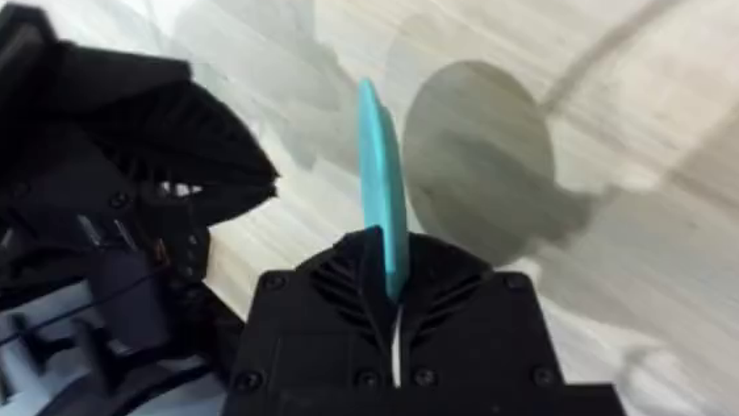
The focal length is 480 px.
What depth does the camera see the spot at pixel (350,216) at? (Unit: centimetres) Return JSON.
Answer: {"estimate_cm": 33.0}
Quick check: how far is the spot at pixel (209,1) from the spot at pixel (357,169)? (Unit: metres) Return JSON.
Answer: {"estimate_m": 0.161}
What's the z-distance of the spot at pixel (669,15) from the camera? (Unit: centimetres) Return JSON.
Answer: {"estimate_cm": 18.1}
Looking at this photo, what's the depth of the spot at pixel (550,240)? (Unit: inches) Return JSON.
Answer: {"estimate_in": 9.7}
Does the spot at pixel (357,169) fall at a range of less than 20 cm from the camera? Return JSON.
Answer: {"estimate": false}
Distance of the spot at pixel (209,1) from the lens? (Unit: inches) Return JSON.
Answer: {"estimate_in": 13.5}
